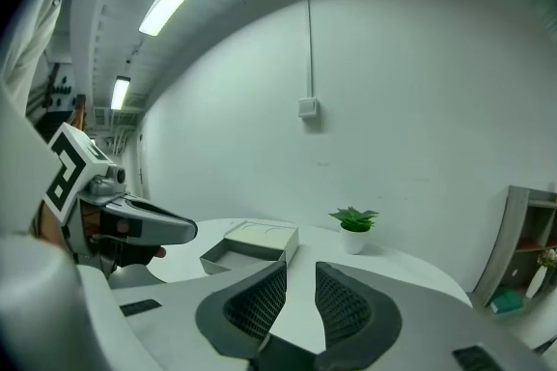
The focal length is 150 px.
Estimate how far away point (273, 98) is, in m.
0.711
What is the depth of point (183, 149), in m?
1.142
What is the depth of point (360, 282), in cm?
7.3
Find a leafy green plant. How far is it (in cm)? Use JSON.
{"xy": [353, 220], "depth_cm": 48.5}
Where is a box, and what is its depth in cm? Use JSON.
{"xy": [251, 242], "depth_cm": 46.0}
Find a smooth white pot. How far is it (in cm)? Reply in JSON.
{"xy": [353, 242], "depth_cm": 48.3}
